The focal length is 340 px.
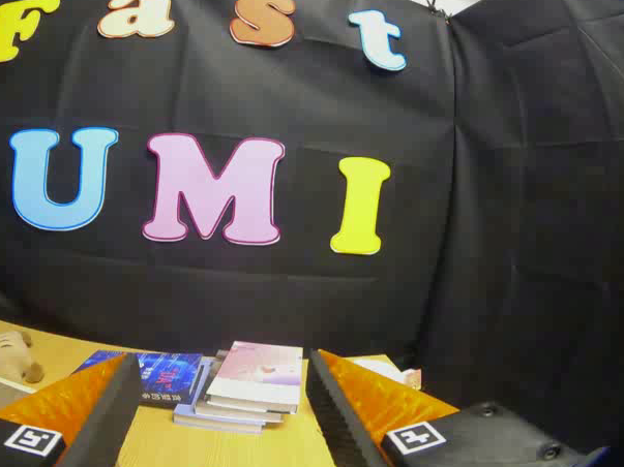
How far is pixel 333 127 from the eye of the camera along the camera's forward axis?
913 millimetres

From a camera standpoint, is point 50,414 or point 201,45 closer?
point 50,414

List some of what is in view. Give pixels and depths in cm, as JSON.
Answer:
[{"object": "plush toy", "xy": [7, 355], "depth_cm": 44.2}, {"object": "table", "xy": [242, 466], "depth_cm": 40.4}]

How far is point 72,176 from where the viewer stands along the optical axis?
0.739 m

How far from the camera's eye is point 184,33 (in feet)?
2.495

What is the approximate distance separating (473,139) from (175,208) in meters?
0.946

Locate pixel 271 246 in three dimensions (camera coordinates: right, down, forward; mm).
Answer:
(-107, 40, 905)

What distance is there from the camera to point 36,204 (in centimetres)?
71.6

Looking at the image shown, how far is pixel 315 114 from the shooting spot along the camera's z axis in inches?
35.20

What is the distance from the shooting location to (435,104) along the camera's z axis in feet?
3.242

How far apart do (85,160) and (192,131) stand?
31.4 cm

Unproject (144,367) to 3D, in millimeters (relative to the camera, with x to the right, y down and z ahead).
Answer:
(-321, 320, 577)

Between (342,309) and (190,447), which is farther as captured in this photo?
(342,309)

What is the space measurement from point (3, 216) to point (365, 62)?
4.036ft

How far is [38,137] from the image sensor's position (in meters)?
0.693

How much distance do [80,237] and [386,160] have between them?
90.7cm

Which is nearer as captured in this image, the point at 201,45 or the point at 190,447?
the point at 190,447

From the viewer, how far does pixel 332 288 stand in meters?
0.967
